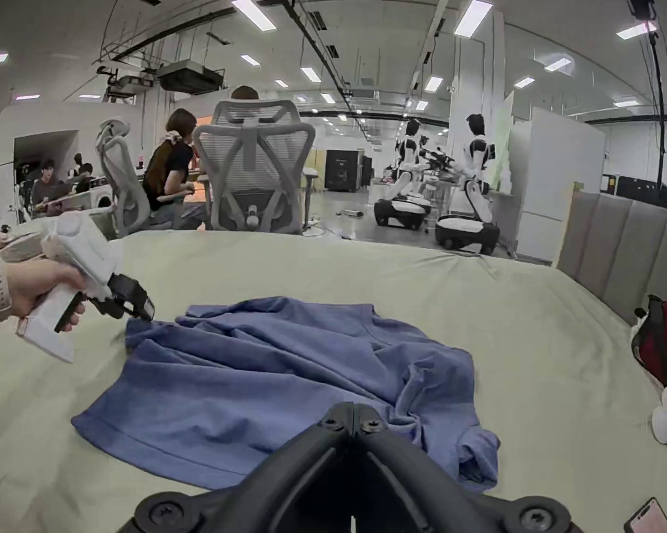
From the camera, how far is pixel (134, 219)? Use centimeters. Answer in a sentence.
The z-distance from the camera to pixel (134, 219) is 134 centimeters.
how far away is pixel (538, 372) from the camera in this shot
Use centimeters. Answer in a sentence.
The camera sees pixel (538, 372) at a depth of 32 centimeters.
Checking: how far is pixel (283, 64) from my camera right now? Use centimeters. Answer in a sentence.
Looking through the camera, pixel (283, 64) is about 563 centimeters away.
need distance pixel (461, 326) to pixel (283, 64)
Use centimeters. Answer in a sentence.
The estimated distance from pixel (283, 64) to pixel (461, 326) is 761 centimeters.
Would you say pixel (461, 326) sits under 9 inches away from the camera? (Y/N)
N
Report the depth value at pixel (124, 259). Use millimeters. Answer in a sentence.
Pixel (124, 259) has a depth from the camera of 767 millimeters.
